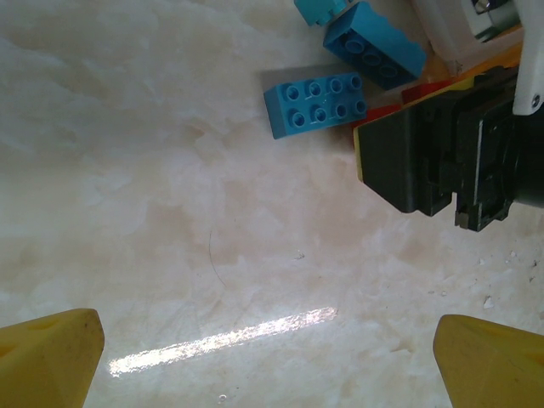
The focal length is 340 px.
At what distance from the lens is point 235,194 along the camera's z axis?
21.5 centimetres

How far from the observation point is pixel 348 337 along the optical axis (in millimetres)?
256

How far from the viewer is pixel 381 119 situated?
0.18 meters

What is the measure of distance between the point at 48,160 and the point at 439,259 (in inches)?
11.80

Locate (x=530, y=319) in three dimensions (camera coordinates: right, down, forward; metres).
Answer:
(0.282, 0.120, 0.352)

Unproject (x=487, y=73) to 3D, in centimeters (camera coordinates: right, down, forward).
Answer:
(12.6, -7.6, 18.8)

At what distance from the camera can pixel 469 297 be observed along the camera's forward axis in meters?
0.31

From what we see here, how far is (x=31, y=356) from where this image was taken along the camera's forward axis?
67 millimetres

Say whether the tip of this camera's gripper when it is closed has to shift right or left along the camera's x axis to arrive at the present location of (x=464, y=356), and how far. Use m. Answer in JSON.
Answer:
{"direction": "right", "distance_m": 0.048}

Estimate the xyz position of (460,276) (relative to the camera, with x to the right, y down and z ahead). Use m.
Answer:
(0.178, 0.064, 0.304)

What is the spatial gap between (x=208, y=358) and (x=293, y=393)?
73 mm

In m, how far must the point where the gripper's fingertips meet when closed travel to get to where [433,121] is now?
0.12

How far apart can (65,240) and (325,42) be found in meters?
0.21

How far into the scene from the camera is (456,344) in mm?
85

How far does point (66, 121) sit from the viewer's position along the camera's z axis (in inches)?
6.91

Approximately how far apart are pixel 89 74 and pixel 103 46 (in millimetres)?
17

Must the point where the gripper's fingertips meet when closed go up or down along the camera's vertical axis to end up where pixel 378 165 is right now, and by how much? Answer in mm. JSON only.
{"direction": "up", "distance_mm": 58}

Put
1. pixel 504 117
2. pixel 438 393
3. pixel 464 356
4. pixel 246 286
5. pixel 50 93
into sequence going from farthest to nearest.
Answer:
1. pixel 438 393
2. pixel 246 286
3. pixel 50 93
4. pixel 504 117
5. pixel 464 356

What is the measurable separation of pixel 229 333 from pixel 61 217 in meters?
0.12

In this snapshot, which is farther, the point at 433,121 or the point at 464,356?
the point at 433,121

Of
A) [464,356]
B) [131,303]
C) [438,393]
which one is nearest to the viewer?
[464,356]

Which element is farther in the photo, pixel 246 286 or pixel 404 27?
pixel 404 27

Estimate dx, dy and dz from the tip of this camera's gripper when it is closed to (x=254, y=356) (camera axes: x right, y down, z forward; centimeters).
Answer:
(-0.9, 6.7, 13.2)

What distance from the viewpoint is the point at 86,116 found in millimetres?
179

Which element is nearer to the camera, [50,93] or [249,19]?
[50,93]

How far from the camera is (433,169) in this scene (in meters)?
0.17

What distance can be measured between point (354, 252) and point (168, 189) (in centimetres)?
14.4
